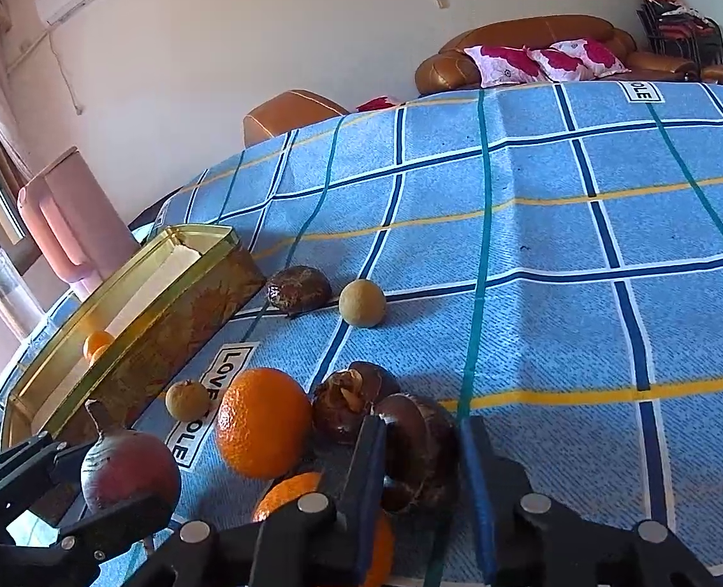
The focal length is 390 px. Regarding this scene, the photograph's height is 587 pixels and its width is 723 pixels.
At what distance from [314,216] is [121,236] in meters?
0.385

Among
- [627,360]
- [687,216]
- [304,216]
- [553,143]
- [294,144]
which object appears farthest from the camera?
[294,144]

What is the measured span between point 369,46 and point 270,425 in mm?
2725

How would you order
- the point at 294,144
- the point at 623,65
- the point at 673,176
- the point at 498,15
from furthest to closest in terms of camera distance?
the point at 498,15
the point at 623,65
the point at 294,144
the point at 673,176

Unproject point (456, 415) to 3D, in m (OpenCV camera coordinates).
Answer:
(0.038, 0.049, 0.150)

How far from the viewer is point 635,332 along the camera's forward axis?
141 mm

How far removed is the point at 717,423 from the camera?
0.094 metres

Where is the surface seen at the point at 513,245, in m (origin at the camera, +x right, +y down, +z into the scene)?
(0.087, -0.029, 0.214)

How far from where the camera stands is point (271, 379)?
0.152 metres

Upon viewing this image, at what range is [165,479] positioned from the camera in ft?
0.450

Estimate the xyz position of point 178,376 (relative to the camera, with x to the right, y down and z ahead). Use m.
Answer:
(-0.136, 0.057, 0.260)

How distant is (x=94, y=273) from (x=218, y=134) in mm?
2122

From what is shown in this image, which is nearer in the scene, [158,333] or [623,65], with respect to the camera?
[158,333]

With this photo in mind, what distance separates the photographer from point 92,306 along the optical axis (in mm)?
363

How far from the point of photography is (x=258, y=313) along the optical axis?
27.7 cm

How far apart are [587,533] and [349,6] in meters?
2.815

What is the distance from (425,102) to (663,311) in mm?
298

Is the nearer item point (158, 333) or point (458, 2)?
point (158, 333)

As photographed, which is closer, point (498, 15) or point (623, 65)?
point (623, 65)

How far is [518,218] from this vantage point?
232mm

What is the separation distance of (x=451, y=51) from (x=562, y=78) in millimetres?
748

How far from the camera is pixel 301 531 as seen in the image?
6.6 centimetres

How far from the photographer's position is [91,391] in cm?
21.3
